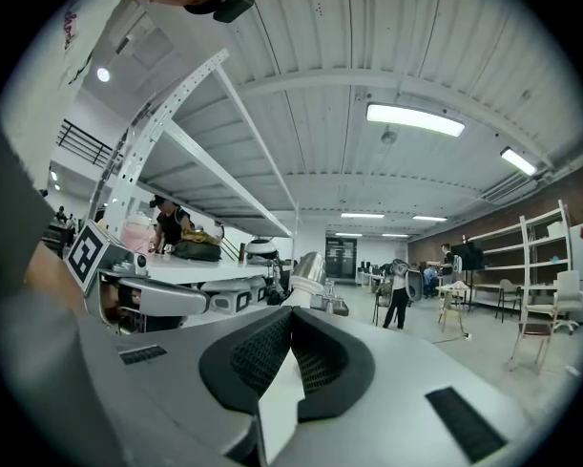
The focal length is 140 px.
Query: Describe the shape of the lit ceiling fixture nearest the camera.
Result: It is a long, narrow rectangle.
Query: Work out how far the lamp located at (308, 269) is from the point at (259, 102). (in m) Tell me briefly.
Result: Best guess: 2.05m.
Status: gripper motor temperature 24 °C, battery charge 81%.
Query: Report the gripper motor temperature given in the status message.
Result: The gripper motor temperature is 24 °C.
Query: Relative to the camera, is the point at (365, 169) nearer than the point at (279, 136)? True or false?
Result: False
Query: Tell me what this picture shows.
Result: A wide-angle view past a gripper's black fingers shows a large workshop-like room with white shelving, tables, chairs and several people under a white ceiling.
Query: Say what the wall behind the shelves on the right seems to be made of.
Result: Reddish-brown brick
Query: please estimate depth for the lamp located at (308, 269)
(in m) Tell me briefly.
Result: Its depth is about 0.22m.
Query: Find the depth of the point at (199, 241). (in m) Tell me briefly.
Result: Its depth is about 0.83m.
